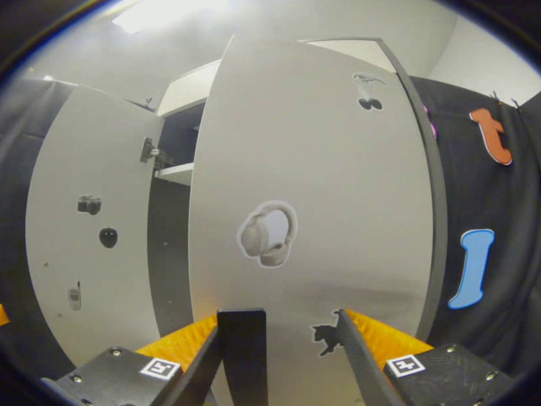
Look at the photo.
- the headphone sticker located at (269, 251) est. width (cm): 3.8
